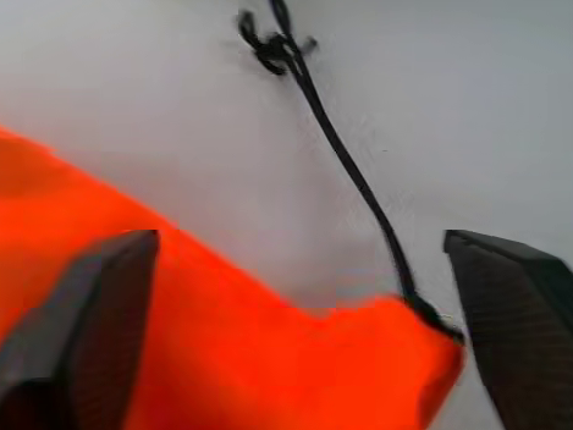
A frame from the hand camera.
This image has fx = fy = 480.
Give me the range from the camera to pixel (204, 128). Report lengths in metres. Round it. Its depth is about 0.15 m.
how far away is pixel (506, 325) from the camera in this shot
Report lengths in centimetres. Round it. It's roughly 8 cm from the lens.
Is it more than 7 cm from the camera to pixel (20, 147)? yes
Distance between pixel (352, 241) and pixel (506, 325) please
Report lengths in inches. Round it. Best guess: 2 in.
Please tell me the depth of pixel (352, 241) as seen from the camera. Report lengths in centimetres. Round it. Roughly 13 cm.
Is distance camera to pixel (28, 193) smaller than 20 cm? yes
